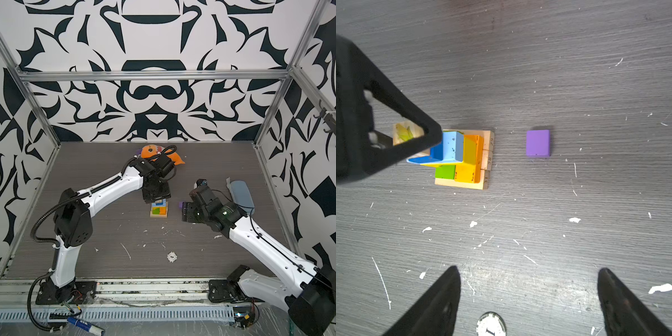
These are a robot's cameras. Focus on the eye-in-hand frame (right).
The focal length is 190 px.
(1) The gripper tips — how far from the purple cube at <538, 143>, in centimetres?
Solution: roughly 16.2 centimetres
